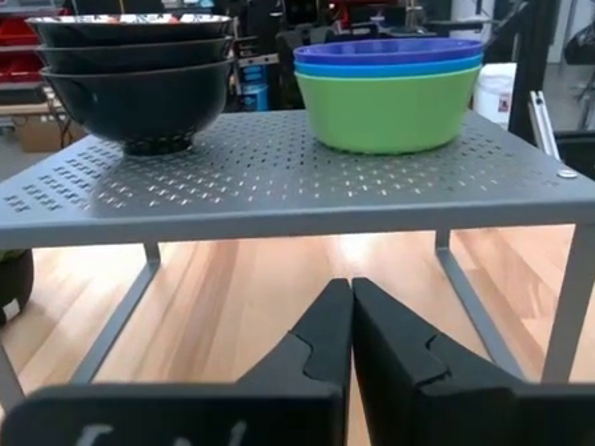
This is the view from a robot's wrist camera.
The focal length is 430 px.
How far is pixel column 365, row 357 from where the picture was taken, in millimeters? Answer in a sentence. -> From the lens, pixel column 365, row 357 is about 86 mm away.
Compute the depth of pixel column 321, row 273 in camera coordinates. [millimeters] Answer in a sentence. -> The depth of pixel column 321, row 273 is 428 mm.
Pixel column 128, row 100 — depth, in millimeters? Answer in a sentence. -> Measured from the camera, pixel column 128, row 100 is 240 mm away.
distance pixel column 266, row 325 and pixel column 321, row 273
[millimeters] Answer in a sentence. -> Taking depth into account, pixel column 266, row 325 and pixel column 321, row 273 are 90 mm apart.
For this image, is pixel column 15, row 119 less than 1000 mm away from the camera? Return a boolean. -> False
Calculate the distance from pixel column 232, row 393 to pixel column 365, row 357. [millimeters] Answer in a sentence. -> From pixel column 232, row 393 to pixel column 365, row 357 it is 56 mm.
